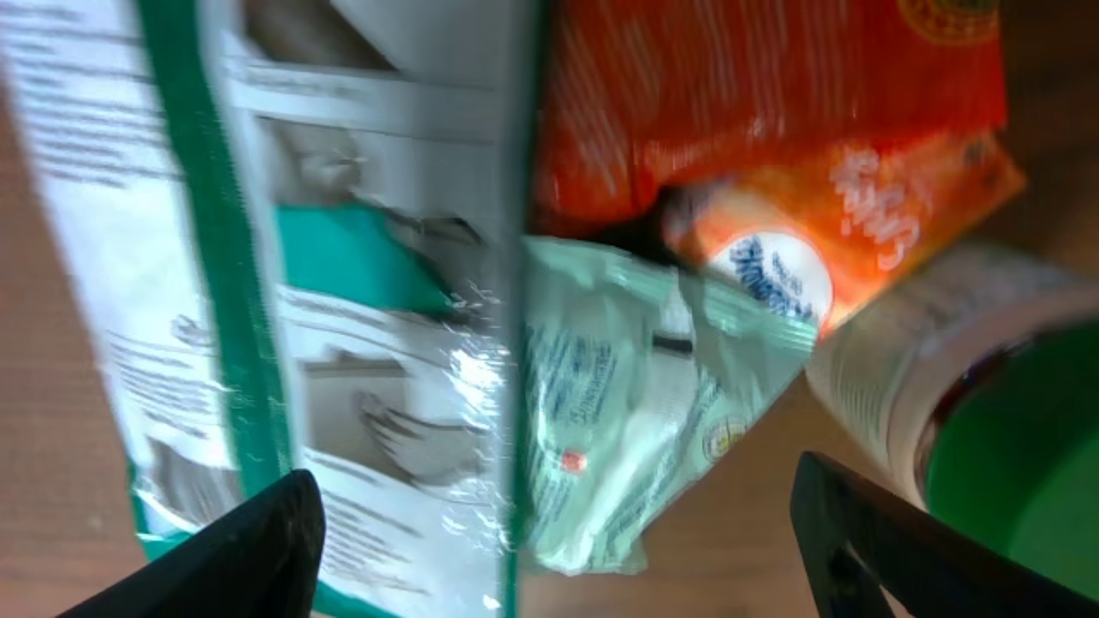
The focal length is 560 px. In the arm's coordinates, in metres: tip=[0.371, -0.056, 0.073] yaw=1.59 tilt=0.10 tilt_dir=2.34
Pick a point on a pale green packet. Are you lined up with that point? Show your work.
Pale green packet: at (665, 359)
Spot straight below the gripper: (533, 393)
Gap right in the image ≈ 0.031 m
Gap up in the image ≈ 0.007 m
Image right, in the arm's axes = (cos(yaw), sin(yaw)) = (cos(1.59), sin(1.59)) = (-0.019, 1.000)
Image up, in the arm's axes = (-sin(yaw), cos(yaw)) = (-1.000, -0.019)
Move = gap right · image right + gap up · image up = 0.031 · (-0.019, 1.000) + 0.007 · (-1.000, -0.019) = (-0.008, 0.031) m
Goal = tip + move = (0.371, -0.056) + (-0.008, 0.031) = (0.363, -0.025) m
Distance to move = √((-0.008)² + 0.031²) = 0.032 m
Lined up (within 0.02 m)? 0.032 ≥ 0.02, so no
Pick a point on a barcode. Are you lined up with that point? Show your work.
Barcode: at (196, 488)
Spot straight below the gripper: (533, 393)
Gap right in the image ≈ -0.102 m
Gap up in the image ≈ -0.046 m
Image right, in the arm's axes = (cos(yaw), sin(yaw)) = (cos(1.59), sin(1.59)) = (-0.019, 1.000)
Image up, in the arm's axes = (-sin(yaw), cos(yaw)) = (-1.000, -0.019)
Move = gap right · image right + gap up · image up = -0.102 · (-0.019, 1.000) + (-0.046) · (-1.000, -0.019) = (0.048, -0.101) m
Goal = tip + move = (0.371, -0.056) + (0.048, -0.101) = (0.419, -0.157) m
Distance to move = √(0.048² + (-0.101)²) = 0.112 m
Lined up (within 0.02 m)? 0.112 ≥ 0.02, so no
